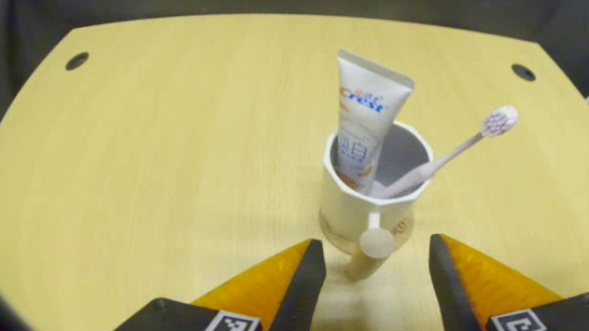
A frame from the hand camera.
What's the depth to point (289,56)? 40 centimetres
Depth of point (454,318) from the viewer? 8 centimetres
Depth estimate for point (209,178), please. 29 centimetres
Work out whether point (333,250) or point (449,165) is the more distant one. point (449,165)
